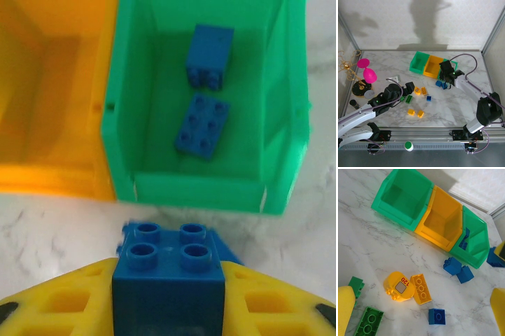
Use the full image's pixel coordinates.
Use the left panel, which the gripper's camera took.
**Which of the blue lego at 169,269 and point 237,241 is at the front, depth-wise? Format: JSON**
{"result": "blue lego at 169,269"}

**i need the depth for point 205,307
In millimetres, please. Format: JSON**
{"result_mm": 74}

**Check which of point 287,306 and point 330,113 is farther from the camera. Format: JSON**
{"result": "point 330,113"}

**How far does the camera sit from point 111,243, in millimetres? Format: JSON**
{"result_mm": 237}

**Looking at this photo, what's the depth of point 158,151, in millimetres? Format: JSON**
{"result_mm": 243}

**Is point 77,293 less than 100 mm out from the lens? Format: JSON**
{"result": true}

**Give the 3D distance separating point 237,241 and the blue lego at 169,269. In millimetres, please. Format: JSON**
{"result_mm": 156}

